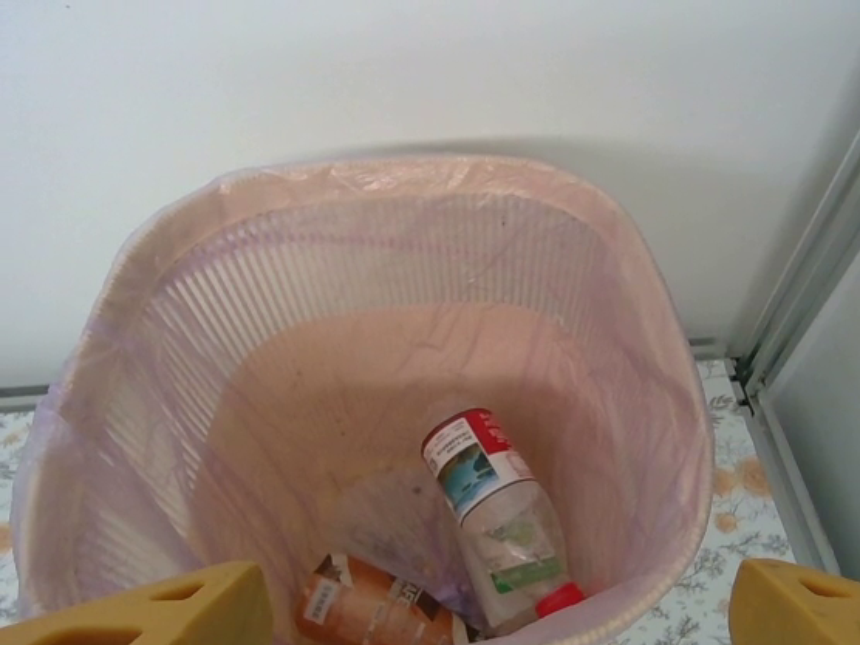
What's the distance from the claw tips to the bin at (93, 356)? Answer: 22.6 centimetres
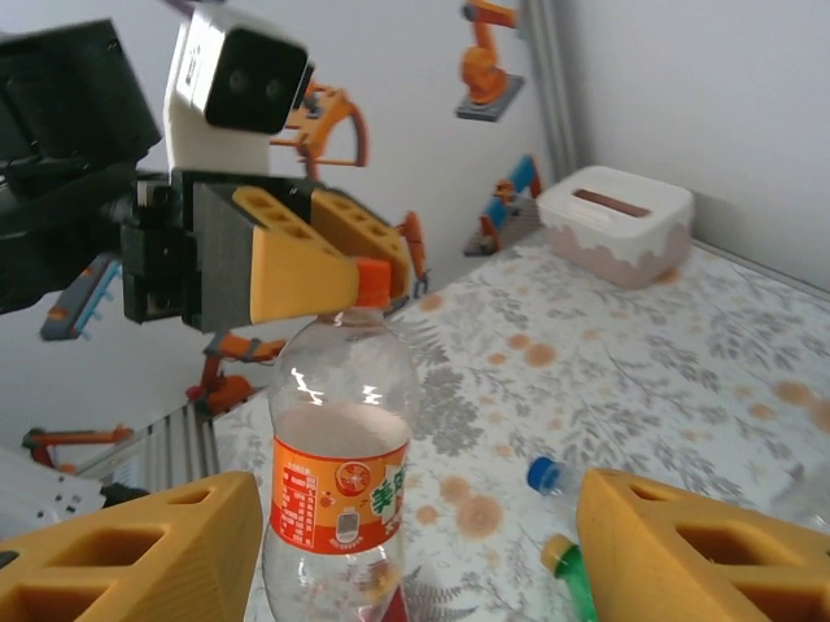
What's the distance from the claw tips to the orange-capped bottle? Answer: 10.6 centimetres
